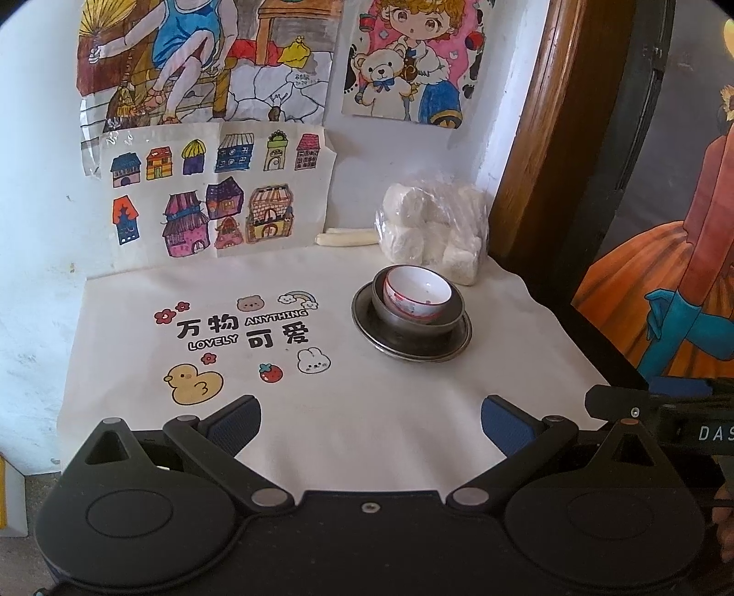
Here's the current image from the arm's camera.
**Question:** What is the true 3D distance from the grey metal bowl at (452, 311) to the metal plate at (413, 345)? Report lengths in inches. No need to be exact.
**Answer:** 3

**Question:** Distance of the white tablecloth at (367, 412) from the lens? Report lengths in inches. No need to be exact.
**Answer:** 15

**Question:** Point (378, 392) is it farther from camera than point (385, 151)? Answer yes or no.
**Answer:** No.

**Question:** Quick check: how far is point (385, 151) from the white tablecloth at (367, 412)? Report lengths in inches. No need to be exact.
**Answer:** 18

